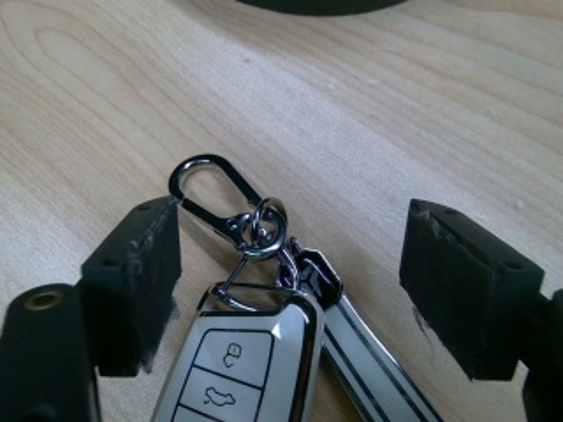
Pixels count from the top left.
Is the surface at (511, 106) nearer the camera than the car key fob at (254, 370), or is it the reverse? Reply in plain English.
That's the car key fob at (254, 370).
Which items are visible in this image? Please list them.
Key fob, metal clip, rings, striped strap, gripper fingers, wooden surface, dark curved object
In the actual world, the car key fob at (254, 370) is how far from the surface at (511, 106) (cm)? Reply in plain English.
My estimate is 12.4 centimeters.
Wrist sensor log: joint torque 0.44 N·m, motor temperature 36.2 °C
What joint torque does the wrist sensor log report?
0.44 N·m
What's the distance from my viewpoint to the surface at (345, 252) (cm)? Reply in plain English.
Estimated at 12.4 centimeters.
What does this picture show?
The picture shows a key fob with a metal clip and a striped strap lying on a light wooden surface between two dark gripper fingers.
I'd like the distance from the camera to the surface at (67, 291). Use cm. Reply in plain English.
The surface at (67, 291) sits about 6.5 centimeters away.
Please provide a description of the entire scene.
A key fob with a pale face and metallic trim lies on a light wood-grain surface, attached to a metal clip and a light-coloured strap with dark stripes. Two dark gripper fingers are positioned on either side of it. Part of a dark, curved object is visible at the top edge.
